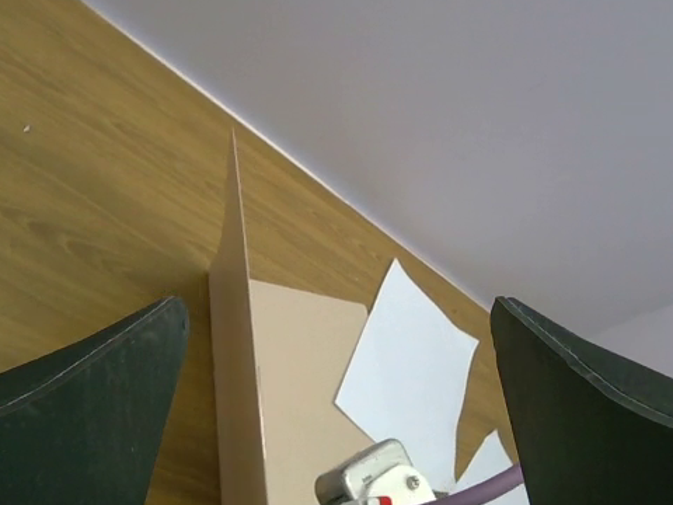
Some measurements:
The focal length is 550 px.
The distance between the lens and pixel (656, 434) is 7 cm.
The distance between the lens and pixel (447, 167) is 80 cm.
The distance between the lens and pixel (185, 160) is 67 cm.
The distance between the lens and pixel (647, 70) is 66 cm.
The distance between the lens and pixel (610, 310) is 101 cm.
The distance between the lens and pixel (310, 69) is 71 cm.
